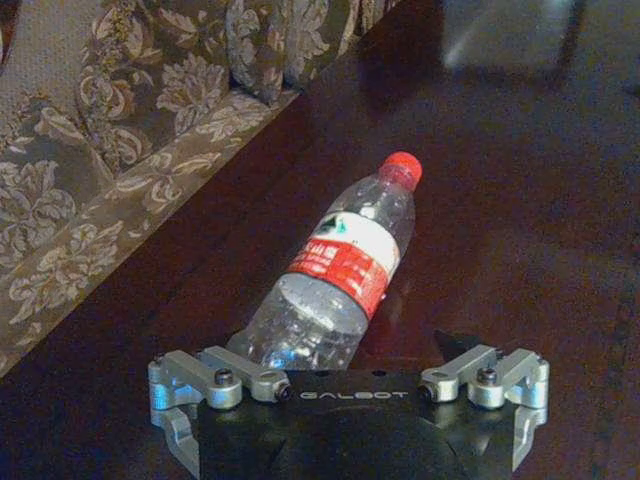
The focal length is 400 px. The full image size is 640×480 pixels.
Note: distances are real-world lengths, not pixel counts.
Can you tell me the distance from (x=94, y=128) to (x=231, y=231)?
104.6 cm

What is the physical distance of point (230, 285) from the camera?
32.8 cm

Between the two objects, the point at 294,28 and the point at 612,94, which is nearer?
the point at 612,94

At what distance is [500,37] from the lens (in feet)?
1.726

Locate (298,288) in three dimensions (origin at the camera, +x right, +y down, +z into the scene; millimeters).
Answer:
(-14, 26, 239)

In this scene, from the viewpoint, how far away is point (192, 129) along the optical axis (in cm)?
130.2

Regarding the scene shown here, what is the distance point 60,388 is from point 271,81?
1.185 m

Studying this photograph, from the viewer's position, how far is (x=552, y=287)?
27.4 cm

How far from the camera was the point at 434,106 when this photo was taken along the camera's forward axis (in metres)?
0.446

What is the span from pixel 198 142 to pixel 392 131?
0.952 meters

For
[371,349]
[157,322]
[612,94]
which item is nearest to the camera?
[371,349]

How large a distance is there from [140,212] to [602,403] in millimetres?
1049

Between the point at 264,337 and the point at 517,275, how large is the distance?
187 mm

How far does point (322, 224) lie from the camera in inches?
10.70

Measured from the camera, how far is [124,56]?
117.0 centimetres

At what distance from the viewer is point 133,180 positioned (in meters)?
1.151

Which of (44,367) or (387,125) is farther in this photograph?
(387,125)

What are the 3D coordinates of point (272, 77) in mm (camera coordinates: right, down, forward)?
(-158, -548, 1282)

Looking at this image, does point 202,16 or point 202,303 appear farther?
point 202,16

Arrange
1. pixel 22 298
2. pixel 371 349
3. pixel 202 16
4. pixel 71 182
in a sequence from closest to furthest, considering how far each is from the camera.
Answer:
1. pixel 371 349
2. pixel 22 298
3. pixel 71 182
4. pixel 202 16

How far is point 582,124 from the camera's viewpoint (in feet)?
1.245

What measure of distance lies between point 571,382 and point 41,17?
1566 mm

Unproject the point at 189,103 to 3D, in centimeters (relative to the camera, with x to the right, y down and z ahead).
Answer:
(-43.6, -47.1, 130.1)
